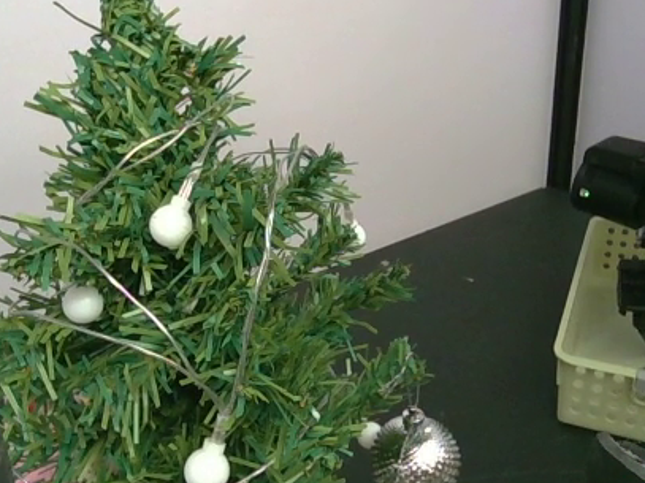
In the camera's view, would moving the gripper a little to the right bring it sideways nearer to the silver glitter ball?
(A) yes (B) no
(A)
Turn the image a quarter turn counterclockwise. Which of the silver glitter ball or the white bead @ <80, 301> would then be further right?
(A) the white bead (B) the silver glitter ball
(B)
In photo terms, if a rope tied to the white bead @ <80, 301> is pulled rightwards, does the white bead @ <80, 301> move toward the centre or away from the centre?
(A) away from the centre (B) toward the centre
(B)
Measuring sideways from the white bead @ <80, 301>, which edge of the frame, left or right, could a ruler reach in the shortest distance?
(A) right (B) left
(B)
If you pan a magnifier upward starting at the photo's bottom edge, which of the white bead @ <80, 301> or the silver glitter ball does it pass over first?
(A) the silver glitter ball (B) the white bead
(A)
